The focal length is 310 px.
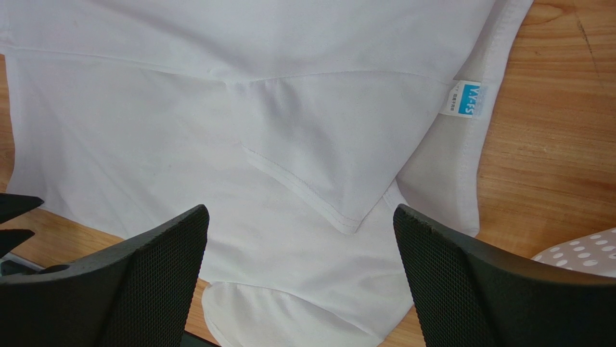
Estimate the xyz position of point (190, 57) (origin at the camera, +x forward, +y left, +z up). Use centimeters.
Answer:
(30.3, 11.1, 11.3)

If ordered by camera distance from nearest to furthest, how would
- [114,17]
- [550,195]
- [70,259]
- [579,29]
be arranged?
[579,29] → [550,195] → [114,17] → [70,259]

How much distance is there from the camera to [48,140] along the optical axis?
0.413 m

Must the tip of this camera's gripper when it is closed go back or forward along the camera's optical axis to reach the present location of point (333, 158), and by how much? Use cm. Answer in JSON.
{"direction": "forward", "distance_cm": 11.9}

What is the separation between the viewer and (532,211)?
219 mm

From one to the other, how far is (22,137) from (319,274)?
45.7cm

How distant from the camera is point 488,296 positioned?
73 millimetres

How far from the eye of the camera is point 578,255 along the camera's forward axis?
17.7 centimetres

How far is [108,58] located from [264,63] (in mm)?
201

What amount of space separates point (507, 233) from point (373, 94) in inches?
5.68

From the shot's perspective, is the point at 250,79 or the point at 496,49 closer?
the point at 496,49

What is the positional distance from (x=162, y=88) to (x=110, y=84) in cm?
7.9

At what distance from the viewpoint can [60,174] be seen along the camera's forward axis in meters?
0.415

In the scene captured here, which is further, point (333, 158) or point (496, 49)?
point (333, 158)

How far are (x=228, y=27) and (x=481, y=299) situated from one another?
0.940 feet

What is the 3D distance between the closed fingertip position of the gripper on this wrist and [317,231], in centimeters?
14.3

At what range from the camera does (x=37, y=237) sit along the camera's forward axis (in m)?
0.466

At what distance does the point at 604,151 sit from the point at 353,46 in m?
0.182

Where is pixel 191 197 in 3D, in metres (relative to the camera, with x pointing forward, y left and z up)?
(0.336, 0.122, -0.027)

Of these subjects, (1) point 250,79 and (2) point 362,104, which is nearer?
(2) point 362,104

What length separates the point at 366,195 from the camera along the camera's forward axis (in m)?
0.263

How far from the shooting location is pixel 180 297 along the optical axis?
115 mm

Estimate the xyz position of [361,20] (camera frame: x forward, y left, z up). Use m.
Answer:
(0.239, -0.044, 0.118)

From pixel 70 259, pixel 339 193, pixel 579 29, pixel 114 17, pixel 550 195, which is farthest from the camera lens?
pixel 70 259

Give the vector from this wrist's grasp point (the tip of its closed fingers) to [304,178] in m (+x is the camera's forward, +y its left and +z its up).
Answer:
(0.132, -0.001, 0.012)

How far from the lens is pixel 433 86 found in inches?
8.99

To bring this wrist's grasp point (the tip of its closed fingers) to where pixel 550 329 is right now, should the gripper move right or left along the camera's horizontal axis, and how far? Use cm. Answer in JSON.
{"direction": "right", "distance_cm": 4.6}
